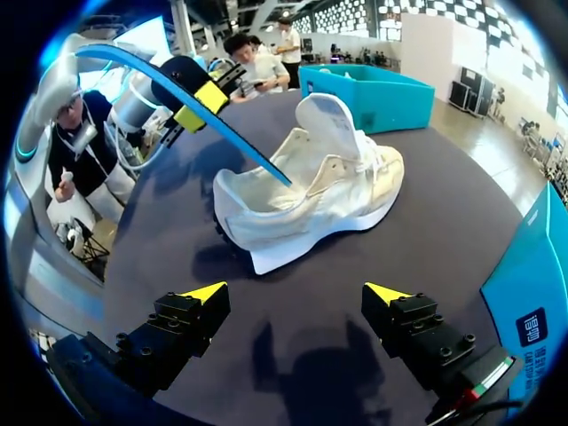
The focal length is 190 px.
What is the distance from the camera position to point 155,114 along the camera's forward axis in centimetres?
277.4

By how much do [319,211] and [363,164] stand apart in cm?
7.2

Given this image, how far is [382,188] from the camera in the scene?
0.733 feet

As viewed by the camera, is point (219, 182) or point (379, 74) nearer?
point (219, 182)

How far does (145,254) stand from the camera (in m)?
0.26

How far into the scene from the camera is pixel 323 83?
0.41 m

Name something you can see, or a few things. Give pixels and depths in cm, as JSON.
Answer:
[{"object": "insole", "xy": [194, 102], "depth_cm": 7.6}]

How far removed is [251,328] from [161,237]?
23.8cm

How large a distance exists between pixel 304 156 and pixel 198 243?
0.20 m

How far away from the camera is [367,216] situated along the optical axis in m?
0.23

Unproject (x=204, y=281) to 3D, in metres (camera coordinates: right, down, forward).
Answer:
(-0.125, 0.086, 0.222)

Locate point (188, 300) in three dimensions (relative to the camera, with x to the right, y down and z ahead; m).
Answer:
(-0.049, 0.038, 0.069)

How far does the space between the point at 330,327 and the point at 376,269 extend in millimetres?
89

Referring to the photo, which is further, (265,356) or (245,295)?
(245,295)

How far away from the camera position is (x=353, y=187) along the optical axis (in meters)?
0.20

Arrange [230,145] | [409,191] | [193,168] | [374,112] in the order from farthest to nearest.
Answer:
[230,145]
[193,168]
[374,112]
[409,191]

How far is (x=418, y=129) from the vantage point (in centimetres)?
42.5

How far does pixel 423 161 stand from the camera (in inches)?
12.90
